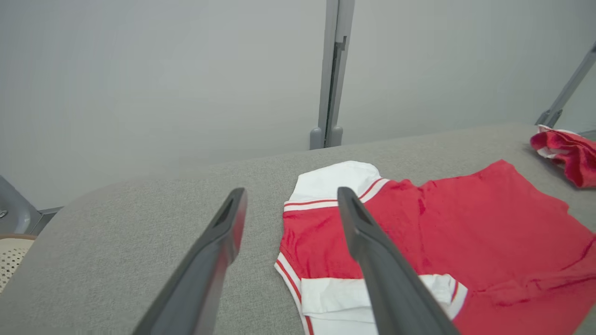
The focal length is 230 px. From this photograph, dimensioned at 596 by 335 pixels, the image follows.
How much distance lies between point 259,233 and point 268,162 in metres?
0.166

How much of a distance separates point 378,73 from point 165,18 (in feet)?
1.868

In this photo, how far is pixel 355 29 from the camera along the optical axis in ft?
1.933

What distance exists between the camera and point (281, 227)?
0.957 feet

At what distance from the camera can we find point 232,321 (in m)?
0.209

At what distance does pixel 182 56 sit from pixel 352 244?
633 millimetres

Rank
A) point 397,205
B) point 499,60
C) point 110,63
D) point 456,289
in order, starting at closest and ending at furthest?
point 456,289
point 397,205
point 110,63
point 499,60

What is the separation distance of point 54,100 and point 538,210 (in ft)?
3.236

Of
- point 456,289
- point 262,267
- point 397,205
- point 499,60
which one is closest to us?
point 456,289

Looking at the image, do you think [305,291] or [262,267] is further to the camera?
[262,267]

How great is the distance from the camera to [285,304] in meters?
0.220

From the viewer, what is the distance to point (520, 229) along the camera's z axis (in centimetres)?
27.3

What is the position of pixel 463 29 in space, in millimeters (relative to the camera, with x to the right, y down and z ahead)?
(489, -436, 643)

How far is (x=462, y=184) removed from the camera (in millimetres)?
333

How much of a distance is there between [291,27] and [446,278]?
60.2 cm

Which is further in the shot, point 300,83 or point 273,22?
point 300,83

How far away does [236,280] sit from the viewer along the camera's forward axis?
23.9cm

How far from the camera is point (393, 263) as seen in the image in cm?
6.6

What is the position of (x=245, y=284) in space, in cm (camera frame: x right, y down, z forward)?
(-5.5, 11.3, 23.5)

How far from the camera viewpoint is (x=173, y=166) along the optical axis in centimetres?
72.3

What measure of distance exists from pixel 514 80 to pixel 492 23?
0.284m

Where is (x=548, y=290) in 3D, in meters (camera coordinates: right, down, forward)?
(0.249, 0.114, 0.210)

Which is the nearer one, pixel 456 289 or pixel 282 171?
pixel 456 289
